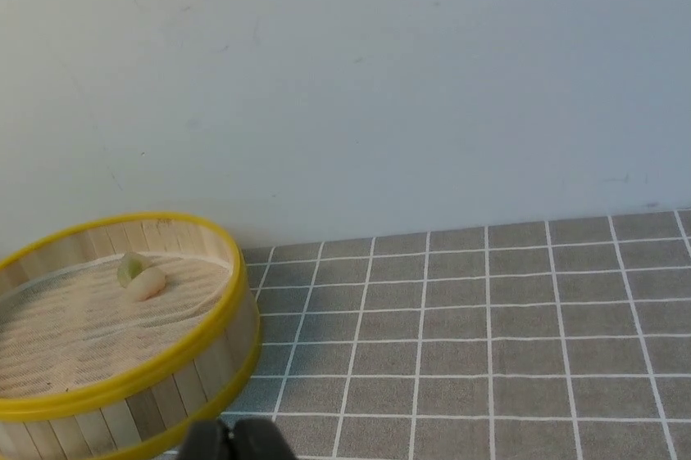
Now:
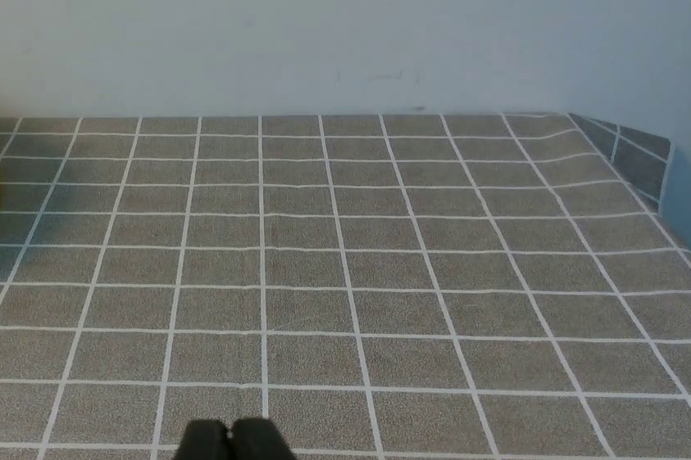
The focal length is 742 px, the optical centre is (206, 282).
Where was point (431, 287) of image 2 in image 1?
[657, 416]
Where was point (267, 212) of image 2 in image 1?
[495, 335]
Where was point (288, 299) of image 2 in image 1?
[516, 430]
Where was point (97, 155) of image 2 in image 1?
[338, 280]
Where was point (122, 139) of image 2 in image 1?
[359, 262]
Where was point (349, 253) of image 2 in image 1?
[575, 379]
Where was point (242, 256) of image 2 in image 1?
[471, 384]
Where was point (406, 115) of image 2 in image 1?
[638, 215]
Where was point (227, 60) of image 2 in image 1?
[450, 183]
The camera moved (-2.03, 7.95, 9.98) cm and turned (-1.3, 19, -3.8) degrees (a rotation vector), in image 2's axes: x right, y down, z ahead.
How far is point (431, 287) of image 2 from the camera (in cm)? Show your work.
Match in image 1: (657, 416)
Lens distortion: small
Without the rotation = (657, 416) rotated by (1.3, -19, 3.8) degrees = (359, 401)
Shift in y = 401 − 287 = 114 px
Pixels from centre = 401 − 282 = 119 px
Depth = (focal length × move down − pixels from centre × move ahead) / shift = (742 × 7.95 − 119 × 9.98) / 114 = (5898.9 − 1187.62) / 114 = 4711.28 / 114 = 41.3 cm
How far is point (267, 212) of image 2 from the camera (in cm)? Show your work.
Match in image 1: (495, 335)
Lens distortion: small
Without the rotation = (495, 335) rotated by (1.3, -19, 3.8) degrees = (232, 325)
Shift in y = 325 − 212 = 113 px
Pixels from centre = 325 − 282 = 43 px
Depth = (focal length × move down − pixels from centre × move ahead) / shift = (742 × 7.95 − 43 × 9.98) / 113 = (5898.9 − 429.14) / 113 = 5469.76 / 113 = 48.4 cm
